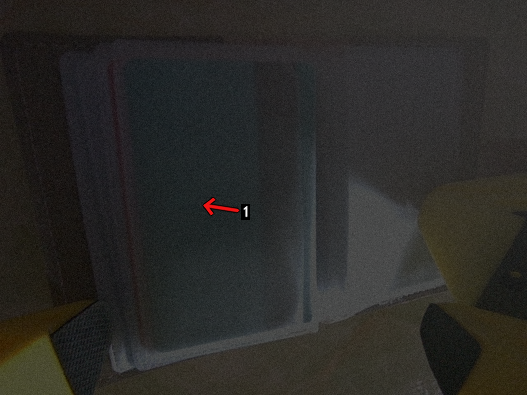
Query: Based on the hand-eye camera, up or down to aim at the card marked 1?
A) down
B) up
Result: B
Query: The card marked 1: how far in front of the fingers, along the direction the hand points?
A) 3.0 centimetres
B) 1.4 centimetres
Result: B
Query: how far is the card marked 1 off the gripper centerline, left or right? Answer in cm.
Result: left by 1.9 centimetres
